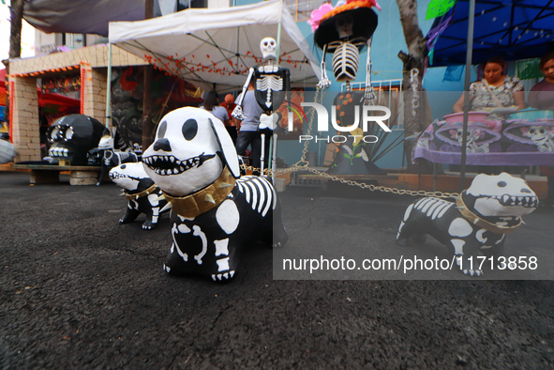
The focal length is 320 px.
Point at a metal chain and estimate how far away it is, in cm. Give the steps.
Location: (340, 179)
Edge pixels: (241, 164), (456, 196)
Size in pixels = √((456 - 241)² + (196 - 164)²) = 217 px
Actual size ≈ 128.9 cm
Distance from the camera = focal length × actual size / size in pixels = 320 × 128.9 / 217 = 190.1 cm
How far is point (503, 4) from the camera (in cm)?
285.5
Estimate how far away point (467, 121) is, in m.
1.552
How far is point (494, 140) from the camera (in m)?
1.614
